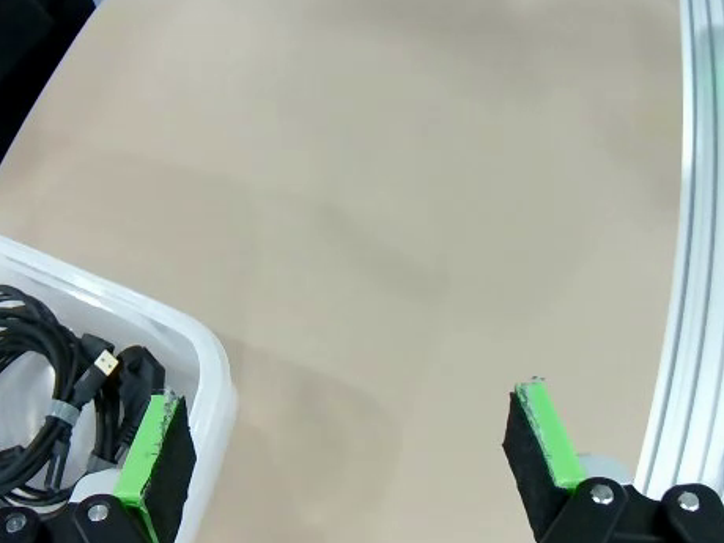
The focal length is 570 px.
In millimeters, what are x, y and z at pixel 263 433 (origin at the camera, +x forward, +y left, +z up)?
(377, 67, -111)

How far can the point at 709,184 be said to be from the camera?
57.0 centimetres

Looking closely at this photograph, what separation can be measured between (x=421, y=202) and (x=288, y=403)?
0.578 feet

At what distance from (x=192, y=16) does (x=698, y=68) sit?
617 millimetres

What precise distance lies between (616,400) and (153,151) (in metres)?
0.415

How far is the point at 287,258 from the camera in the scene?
1.372ft

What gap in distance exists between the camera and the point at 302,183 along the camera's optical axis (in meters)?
0.437

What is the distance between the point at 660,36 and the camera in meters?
0.467

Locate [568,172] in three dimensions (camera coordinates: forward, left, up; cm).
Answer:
(42.6, -16.3, 7.7)

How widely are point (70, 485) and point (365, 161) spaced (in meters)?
0.334

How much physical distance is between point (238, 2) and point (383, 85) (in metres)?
0.183

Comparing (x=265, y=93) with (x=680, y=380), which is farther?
(x=680, y=380)

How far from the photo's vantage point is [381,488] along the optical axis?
1.183 feet

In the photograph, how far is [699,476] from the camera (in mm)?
471

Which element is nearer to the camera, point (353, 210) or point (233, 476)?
point (233, 476)

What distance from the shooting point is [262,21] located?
498 mm

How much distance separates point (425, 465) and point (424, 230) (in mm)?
168

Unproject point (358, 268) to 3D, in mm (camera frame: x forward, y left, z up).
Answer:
(412, 3, 2)

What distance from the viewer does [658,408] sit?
49.9 cm

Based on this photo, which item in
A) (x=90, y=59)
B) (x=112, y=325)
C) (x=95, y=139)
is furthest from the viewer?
(x=90, y=59)

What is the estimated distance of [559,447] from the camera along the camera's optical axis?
0.110 meters

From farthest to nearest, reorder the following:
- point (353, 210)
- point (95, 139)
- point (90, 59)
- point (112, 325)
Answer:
point (90, 59), point (95, 139), point (353, 210), point (112, 325)

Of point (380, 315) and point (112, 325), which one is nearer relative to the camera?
point (112, 325)
